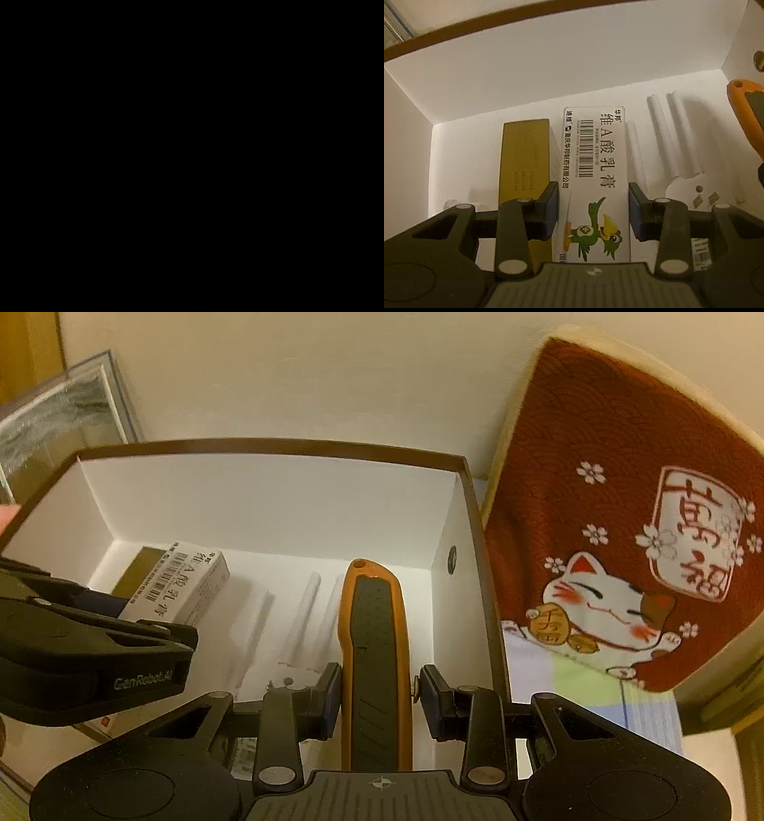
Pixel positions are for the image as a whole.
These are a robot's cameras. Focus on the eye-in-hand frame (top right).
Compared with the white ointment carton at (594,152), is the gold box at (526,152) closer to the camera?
No.
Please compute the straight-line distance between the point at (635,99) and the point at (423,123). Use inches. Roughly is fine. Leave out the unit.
9
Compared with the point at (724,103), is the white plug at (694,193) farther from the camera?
No.
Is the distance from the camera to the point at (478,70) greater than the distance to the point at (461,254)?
Yes.
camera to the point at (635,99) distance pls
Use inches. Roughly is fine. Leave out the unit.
10
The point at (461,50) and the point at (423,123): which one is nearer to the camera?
point at (461,50)
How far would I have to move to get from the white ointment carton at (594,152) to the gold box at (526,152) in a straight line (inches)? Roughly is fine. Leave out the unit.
2
